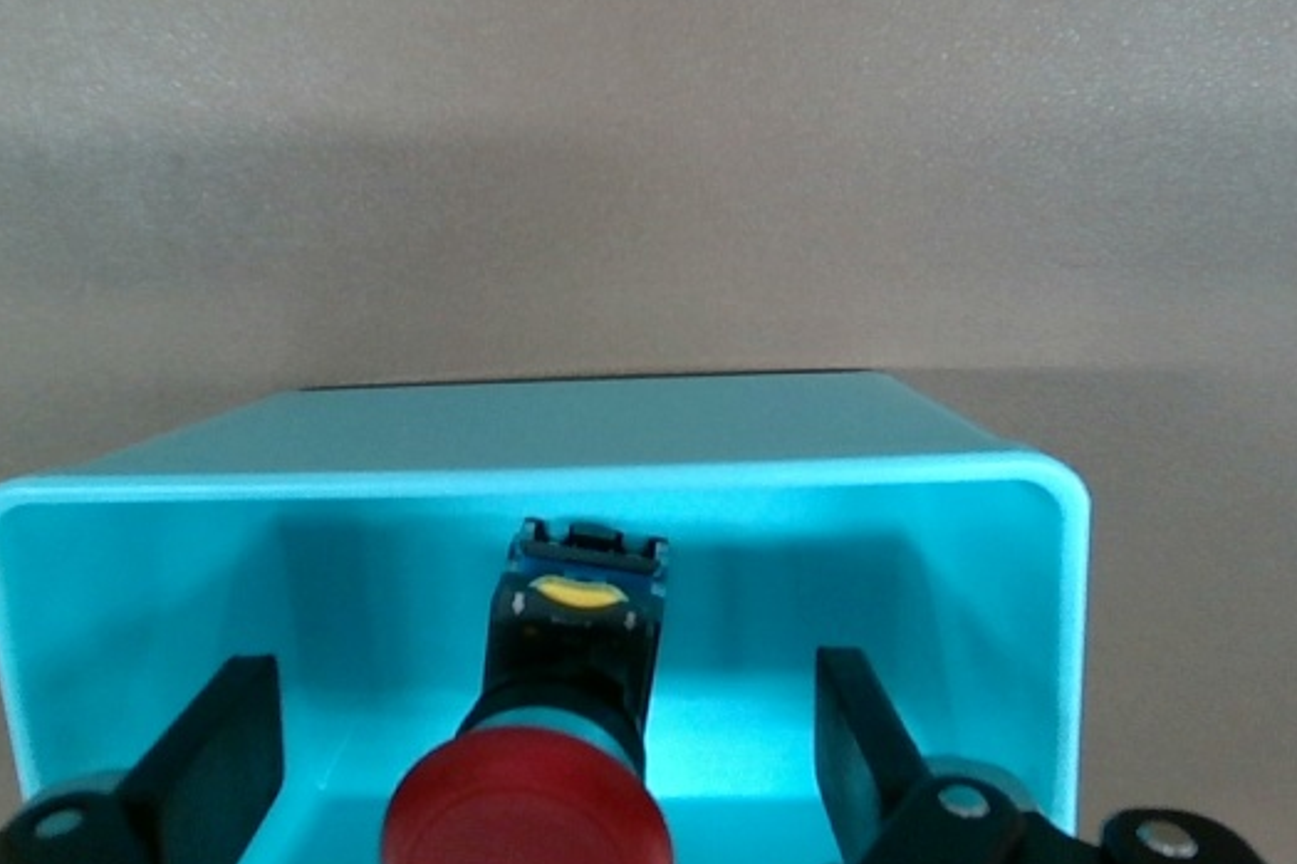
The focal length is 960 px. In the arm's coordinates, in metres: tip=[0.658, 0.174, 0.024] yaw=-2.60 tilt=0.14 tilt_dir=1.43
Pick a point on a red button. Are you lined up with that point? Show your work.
Red button: pixel (530, 838)
Where the gripper would land: (574, 590)
Offset right in the picture ~ 0.005 m (as if seen from straight overhead; perspective puts the point's pixel left of the landing spot)
Offset up in the picture ~ 0.009 m (as if seen from straight overhead; perspective puts the point's pixel below the landing spot)
Picture right, in the arm's axes = (cos(yaw), sin(yaw)) = (cos(-2.60), sin(-2.60)) = (-0.857, -0.516)
Picture up, in the arm's axes = (-sin(yaw), cos(yaw)) = (0.516, -0.857)
Move = offset right * picture right + offset up * picture up = 0.005 * (-0.857, -0.516) + 0.009 * (0.516, -0.857) = (0.000, -0.010) m
Goal = tip + move = (0.658, 0.174) + (0.000, -0.010) = (0.658, 0.164) m
Distance to move = sqrt(0.000**2 + (-0.010)**2) = 0.010 m
Lined up (within 0.02 m)? 0.010 < 0.02, so yes
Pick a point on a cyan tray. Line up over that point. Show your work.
Cyan tray: pixel (1001, 528)
Where the gripper would land: (574, 590)
Offset right in the picture ~ 0.069 m
Offset up in the picture ~ 0.035 m
Picture right, in the arm's axes = (cos(yaw), sin(yaw)) = (cos(-2.60), sin(-2.60)) = (-0.857, -0.516)
Picture up, in the arm's axes = (-sin(yaw), cos(yaw)) = (0.516, -0.857)
Move = offset right * picture right + offset up * picture up = 0.069 * (-0.857, -0.516) + 0.035 * (0.516, -0.857) = (-0.041, -0.066) m
Goal = tip + move = (0.658, 0.174) + (-0.041, -0.066) = (0.617, 0.108) m
Distance to move = sqrt((-0.041)**2 + (-0.066)**2) = 0.078 m
Already lined up (within 0.02 m)? 0.078 >= 0.02, so no
